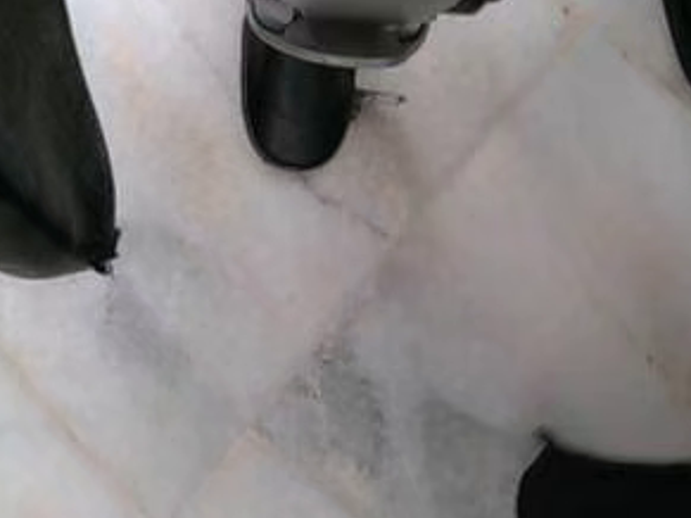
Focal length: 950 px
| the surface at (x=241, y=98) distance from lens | 23.8 in. |
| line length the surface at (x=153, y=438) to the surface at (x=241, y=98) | 8.7 in. |
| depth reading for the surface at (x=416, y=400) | 24.2 in. |
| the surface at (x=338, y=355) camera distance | 24.0 in. |
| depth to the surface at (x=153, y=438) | 23.5 in. |
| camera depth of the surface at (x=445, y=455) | 24.3 in. |
